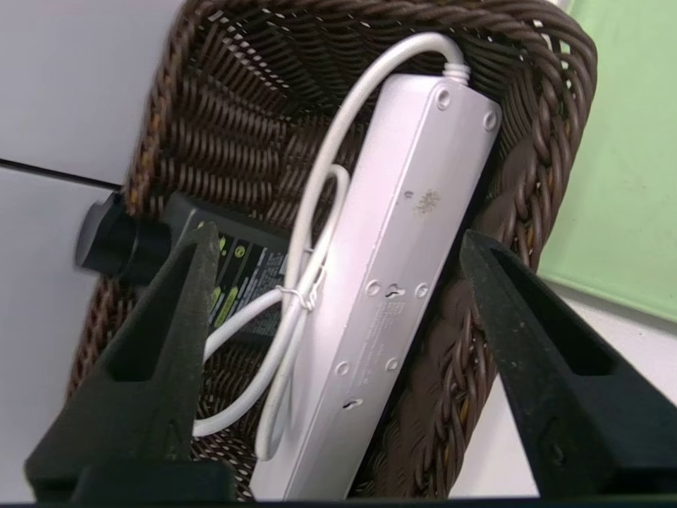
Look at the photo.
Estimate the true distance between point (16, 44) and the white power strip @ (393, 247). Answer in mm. Looks like 177 millimeters.
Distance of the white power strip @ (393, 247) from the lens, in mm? It's 206 millimeters away.
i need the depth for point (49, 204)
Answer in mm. 206 millimeters, roughly.
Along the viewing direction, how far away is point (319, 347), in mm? Around 220 millimeters.
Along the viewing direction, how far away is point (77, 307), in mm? It's about 238 millimeters away.
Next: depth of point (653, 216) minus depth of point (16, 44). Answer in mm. Point (653, 216) is 62 millimeters farther back.
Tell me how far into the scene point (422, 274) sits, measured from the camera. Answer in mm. Depth: 220 millimeters.
